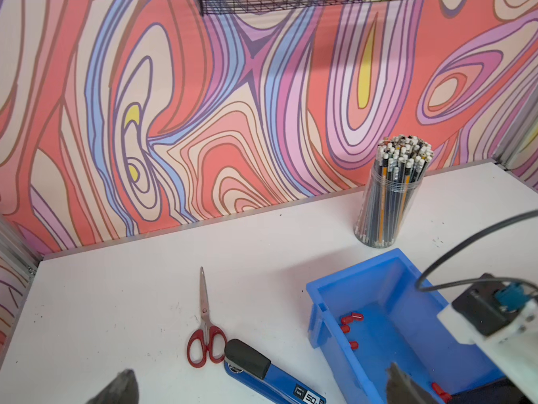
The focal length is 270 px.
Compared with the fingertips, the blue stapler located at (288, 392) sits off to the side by 4 centimeters to the right.
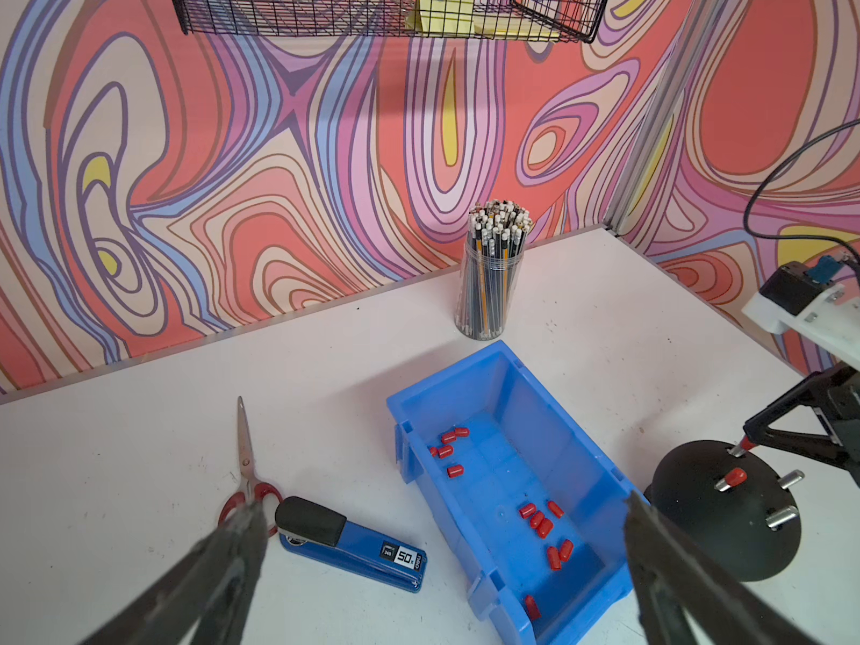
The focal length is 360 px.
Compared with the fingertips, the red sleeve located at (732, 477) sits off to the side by 26 centimeters to the right.
